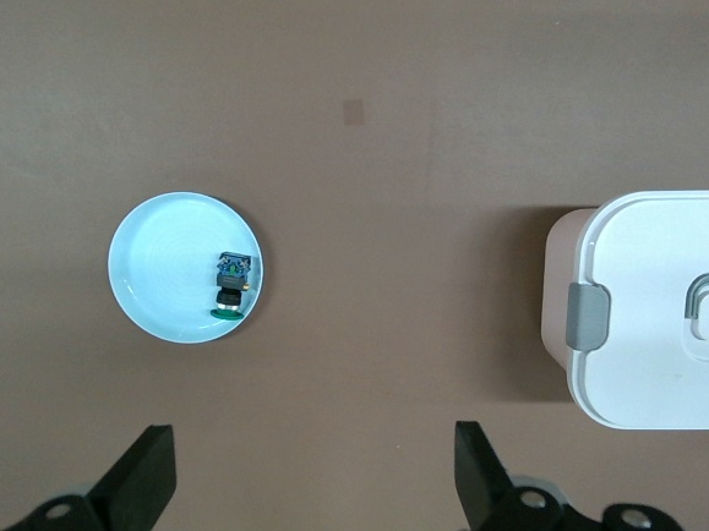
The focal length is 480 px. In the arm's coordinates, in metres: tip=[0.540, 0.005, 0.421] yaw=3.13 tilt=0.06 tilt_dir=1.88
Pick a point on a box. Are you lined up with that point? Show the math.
Box: at (664, 308)
Where the gripper would land: (333, 253)
Gap right in the image ≈ 0.312 m
Gap up in the image ≈ -0.037 m
Image right, in the arm's axes = (cos(yaw), sin(yaw)) = (cos(3.13), sin(3.13)) = (-1.000, 0.012)
Image up, in the arm's axes = (-sin(yaw), cos(yaw)) = (-0.012, -1.000)
Move = gap right × image right + gap up × image up = 0.312 × (-1.000, 0.012) + (-0.037) × (-0.012, -1.000) = (-0.312, 0.041) m
New position = tip + move = (0.540, 0.005) + (-0.312, 0.041) = (0.228, 0.046) m
Length of the move = √((-0.312)² + 0.041²) = 0.315 m
Lined up (within 0.02 m)? 0.315 ≥ 0.02, so no
